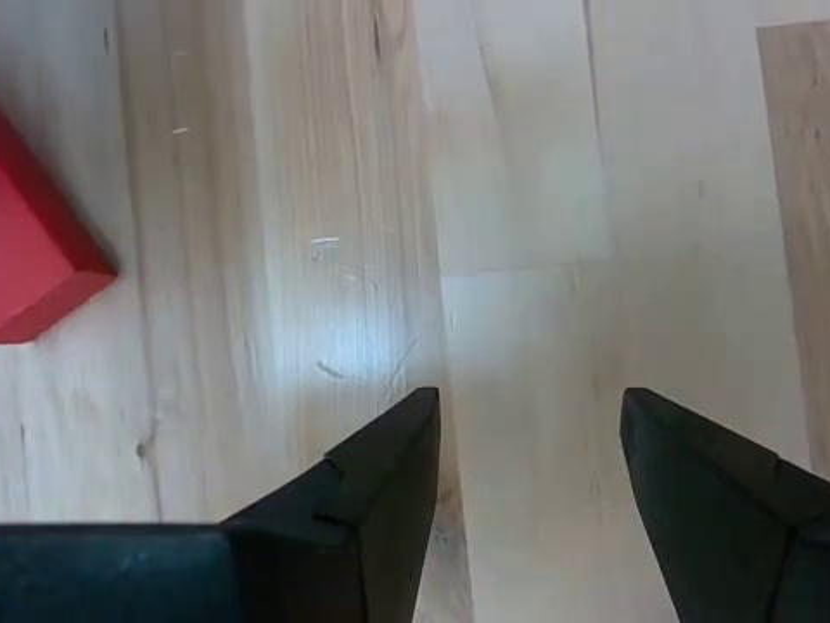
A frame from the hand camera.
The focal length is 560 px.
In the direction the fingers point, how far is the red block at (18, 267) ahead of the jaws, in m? around 0.028 m
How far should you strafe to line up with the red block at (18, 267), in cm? 11.8 cm to the left
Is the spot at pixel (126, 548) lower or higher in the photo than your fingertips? lower
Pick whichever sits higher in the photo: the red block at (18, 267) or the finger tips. the red block at (18, 267)
